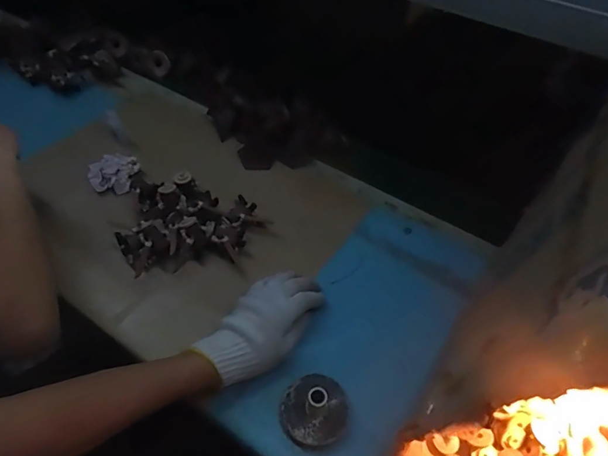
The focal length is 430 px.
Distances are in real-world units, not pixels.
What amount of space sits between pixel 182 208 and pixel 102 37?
1.632 ft

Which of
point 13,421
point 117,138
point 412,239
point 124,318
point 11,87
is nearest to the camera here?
point 13,421

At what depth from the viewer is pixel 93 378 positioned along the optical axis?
1.350 feet

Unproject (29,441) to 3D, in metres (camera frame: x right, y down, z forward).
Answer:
(-0.221, 0.172, 0.347)

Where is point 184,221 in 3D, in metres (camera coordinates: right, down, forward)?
(-0.167, -0.009, 0.603)

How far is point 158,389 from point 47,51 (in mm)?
773

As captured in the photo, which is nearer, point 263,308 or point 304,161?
point 263,308

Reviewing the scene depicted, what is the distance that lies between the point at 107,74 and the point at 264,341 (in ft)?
2.21

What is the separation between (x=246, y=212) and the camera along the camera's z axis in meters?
0.67

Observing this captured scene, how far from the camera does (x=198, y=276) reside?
2.020ft

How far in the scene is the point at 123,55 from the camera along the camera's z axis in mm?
936

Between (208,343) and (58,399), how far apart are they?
0.557 feet

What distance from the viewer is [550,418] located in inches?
18.48

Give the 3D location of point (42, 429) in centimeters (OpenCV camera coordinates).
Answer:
(-21.5, 16.6, 35.5)

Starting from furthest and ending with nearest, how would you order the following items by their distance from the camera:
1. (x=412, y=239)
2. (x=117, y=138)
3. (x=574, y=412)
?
(x=117, y=138), (x=412, y=239), (x=574, y=412)

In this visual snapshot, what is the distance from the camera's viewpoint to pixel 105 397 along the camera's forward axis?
40.0 cm

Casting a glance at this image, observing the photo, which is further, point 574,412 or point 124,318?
point 124,318

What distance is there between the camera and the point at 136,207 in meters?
0.68

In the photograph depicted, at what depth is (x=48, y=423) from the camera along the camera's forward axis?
14.15 inches

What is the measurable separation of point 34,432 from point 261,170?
1.643 ft

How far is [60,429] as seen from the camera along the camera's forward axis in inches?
14.38

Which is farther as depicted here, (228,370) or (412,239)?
(412,239)

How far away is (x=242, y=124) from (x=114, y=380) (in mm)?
505
